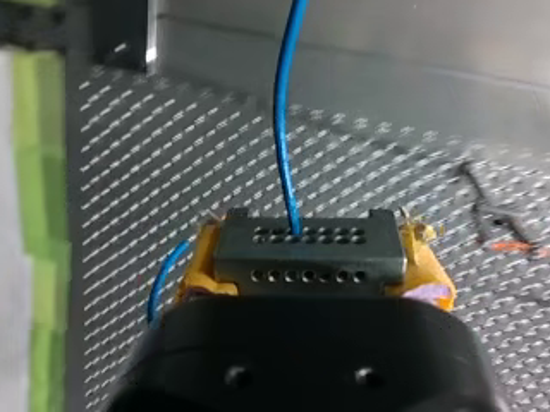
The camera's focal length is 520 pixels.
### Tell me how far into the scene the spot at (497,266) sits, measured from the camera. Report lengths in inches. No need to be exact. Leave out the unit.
19

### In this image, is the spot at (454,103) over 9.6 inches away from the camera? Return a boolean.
True

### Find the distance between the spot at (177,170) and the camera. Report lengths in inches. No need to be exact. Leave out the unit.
20

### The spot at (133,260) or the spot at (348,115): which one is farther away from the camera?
spot at (133,260)

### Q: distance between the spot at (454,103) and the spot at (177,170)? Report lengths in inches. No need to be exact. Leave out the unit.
11

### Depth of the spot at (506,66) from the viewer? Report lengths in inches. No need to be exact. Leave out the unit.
17

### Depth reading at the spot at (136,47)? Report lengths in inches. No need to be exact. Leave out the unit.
19

